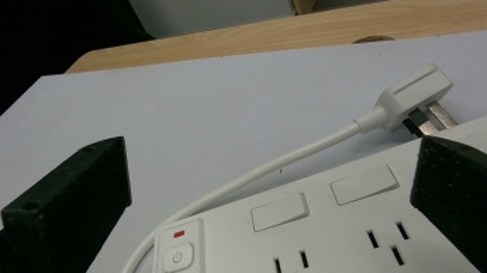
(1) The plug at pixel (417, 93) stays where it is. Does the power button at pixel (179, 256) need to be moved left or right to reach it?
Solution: Right
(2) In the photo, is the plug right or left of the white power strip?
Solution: Right
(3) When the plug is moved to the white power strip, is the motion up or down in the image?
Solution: Down
